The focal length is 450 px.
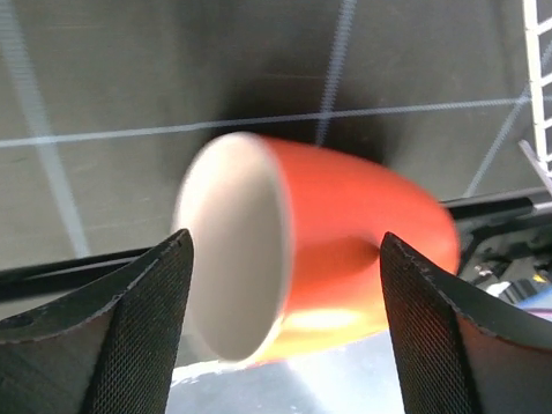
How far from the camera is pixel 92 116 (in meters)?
0.163

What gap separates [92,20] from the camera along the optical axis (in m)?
0.138

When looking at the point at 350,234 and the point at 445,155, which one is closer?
the point at 350,234

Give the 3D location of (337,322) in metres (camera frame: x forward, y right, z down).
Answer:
(0.151, 0.021, 0.038)

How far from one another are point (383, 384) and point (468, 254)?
224 mm

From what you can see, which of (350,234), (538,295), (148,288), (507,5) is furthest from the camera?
(538,295)

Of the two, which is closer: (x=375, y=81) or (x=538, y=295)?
(x=375, y=81)

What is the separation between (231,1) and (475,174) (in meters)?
0.172

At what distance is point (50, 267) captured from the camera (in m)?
0.218

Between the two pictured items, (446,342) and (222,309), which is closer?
(446,342)

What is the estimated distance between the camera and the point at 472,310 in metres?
0.085

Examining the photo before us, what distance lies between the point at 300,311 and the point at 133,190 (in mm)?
94

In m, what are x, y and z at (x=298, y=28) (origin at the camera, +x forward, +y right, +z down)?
(0.157, 0.008, -0.063)

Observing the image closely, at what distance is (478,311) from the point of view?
0.278 feet

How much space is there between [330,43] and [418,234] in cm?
7.9

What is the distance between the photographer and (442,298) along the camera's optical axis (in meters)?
0.092

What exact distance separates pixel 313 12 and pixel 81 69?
81 millimetres

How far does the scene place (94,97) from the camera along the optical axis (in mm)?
158

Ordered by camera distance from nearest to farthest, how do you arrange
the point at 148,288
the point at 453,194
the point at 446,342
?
the point at 446,342
the point at 148,288
the point at 453,194

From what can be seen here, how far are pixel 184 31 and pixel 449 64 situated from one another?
112 mm

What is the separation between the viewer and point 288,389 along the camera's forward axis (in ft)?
1.335

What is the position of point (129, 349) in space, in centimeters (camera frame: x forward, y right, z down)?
(9.6, -3.0, 3.0)

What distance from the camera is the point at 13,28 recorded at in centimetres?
13.4
